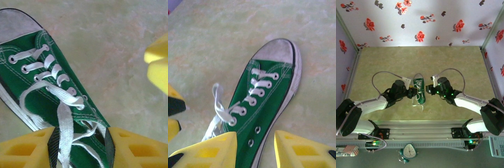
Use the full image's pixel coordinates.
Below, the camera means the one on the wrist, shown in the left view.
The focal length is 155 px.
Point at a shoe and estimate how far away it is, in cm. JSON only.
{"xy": [14, 73], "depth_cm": 16.7}
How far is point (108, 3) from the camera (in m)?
0.35
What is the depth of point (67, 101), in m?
0.14
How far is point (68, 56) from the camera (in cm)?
24.1
